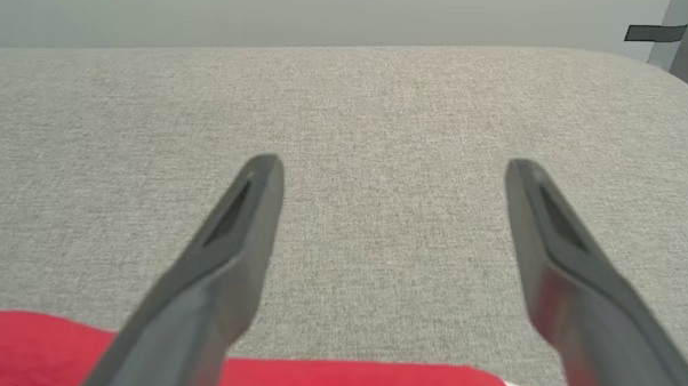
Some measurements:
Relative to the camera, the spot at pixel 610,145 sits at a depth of 12.0 in.
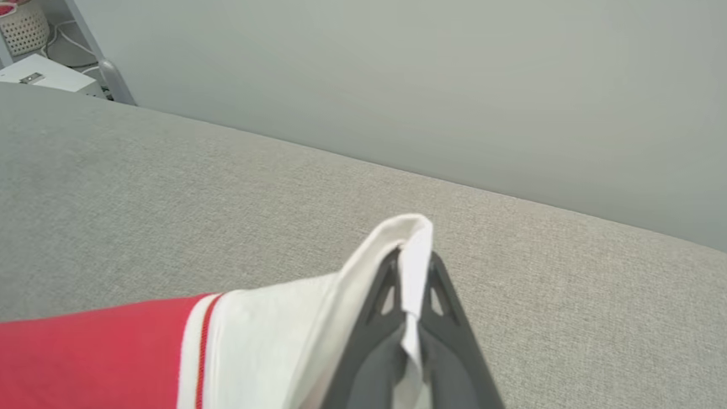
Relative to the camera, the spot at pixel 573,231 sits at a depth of 14.6 in.
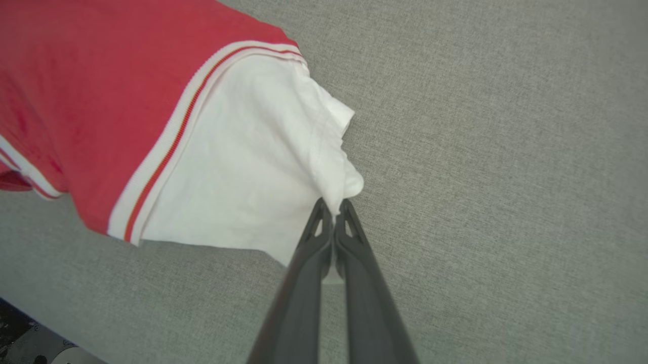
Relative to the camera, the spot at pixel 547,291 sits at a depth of 6.0 in.
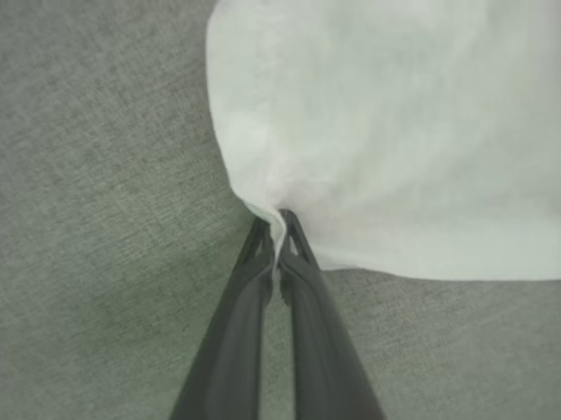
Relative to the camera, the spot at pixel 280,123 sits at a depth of 3.6 in.
